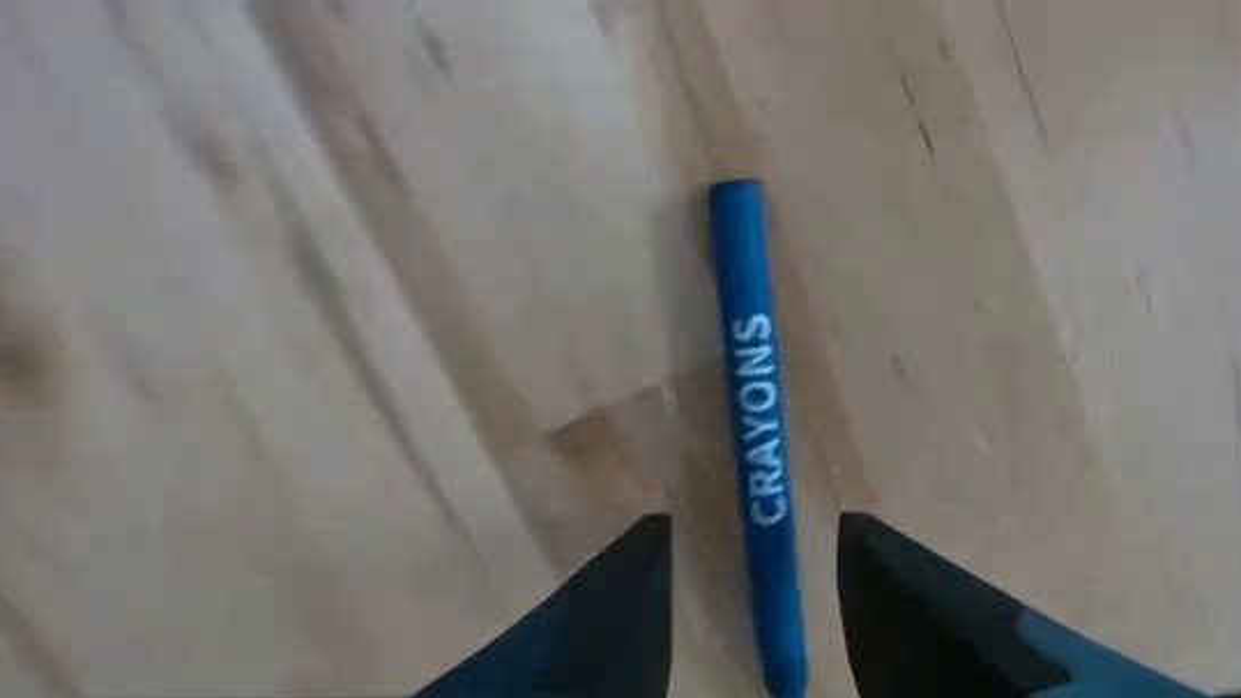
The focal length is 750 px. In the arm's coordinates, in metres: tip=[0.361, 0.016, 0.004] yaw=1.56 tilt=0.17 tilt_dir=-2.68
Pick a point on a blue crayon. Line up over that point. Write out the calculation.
Blue crayon: pixel (754, 512)
Going straight down, the gripper lands at: (767, 530)
Gap right in the image ≈ -0.002 m
Gap up in the image ≈ 0.003 m
Image right, in the arm's axes = (cos(yaw), sin(yaw)) = (cos(1.56), sin(1.56)) = (0.011, 1.000)
Image up, in the arm's axes = (-sin(yaw), cos(yaw)) = (-1.000, 0.011)
Move = gap right × image right + gap up × image up = -0.002 × (0.011, 1.000) + 0.003 × (-1.000, 0.011) = (-0.003, -0.002) m
Goal = tip + move = (0.361, 0.016) + (-0.003, -0.002) = (0.358, 0.014) m
Distance to move = √((-0.003)² + (-0.002)²) = 0.004 m
Lined up to begin with (within 0.02 m)? 0.004 < 0.02, so yes
